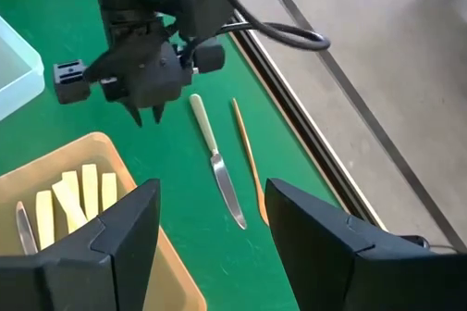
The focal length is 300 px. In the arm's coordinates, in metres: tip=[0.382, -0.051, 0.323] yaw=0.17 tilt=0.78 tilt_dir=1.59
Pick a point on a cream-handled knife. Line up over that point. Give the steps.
Cream-handled knife: pixel (218, 169)
Going straight down, the gripper lands at: (170, 250)
Error right in the image ≈ 0.072 m
Error up in the image ≈ 0.119 m
Image right, in the arm's axes = (cos(yaw), sin(yaw)) = (cos(0.17), sin(0.17)) = (0.986, 0.169)
Image up, in the arm's axes = (-sin(yaw), cos(yaw)) = (-0.169, 0.986)
Move = error right × image right + error up × image up = 0.072 × (0.986, 0.169) + 0.119 × (-0.169, 0.986) = (0.051, 0.130) m
New position = tip + move = (0.382, -0.051) + (0.051, 0.130) = (0.433, 0.079) m
Distance to move = √(0.051² + 0.130²) = 0.140 m
Already lined up (within 0.02 m)? 0.140 ≥ 0.02, so no
